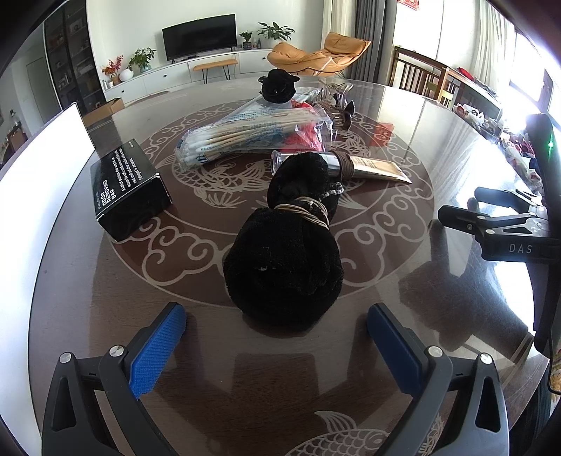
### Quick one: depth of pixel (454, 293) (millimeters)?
It's roughly 121 mm from the lens.

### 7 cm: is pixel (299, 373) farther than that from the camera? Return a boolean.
true

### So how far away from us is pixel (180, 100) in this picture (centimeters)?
Close to 34 cm.

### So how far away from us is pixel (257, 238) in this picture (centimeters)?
That's 10 cm.

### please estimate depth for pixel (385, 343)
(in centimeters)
It's about 9 cm away.

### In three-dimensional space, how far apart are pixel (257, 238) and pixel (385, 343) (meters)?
About 0.08 m.

